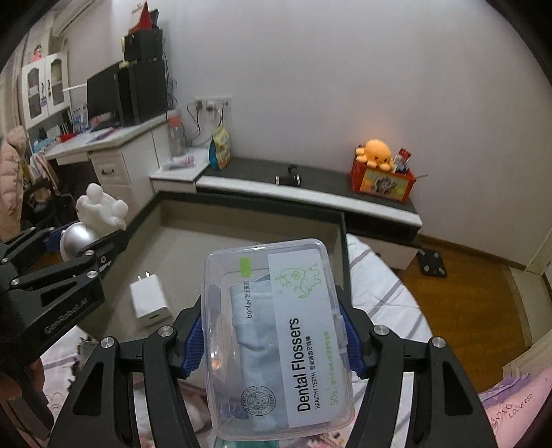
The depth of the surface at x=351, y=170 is 112 centimetres.
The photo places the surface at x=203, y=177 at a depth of 106 centimetres.
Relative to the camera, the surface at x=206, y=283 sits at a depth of 9 centimetres.
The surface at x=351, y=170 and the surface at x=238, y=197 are 102 centimetres apart.
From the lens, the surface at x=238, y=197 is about 29 centimetres away.
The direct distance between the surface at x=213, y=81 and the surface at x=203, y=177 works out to 59 centimetres.
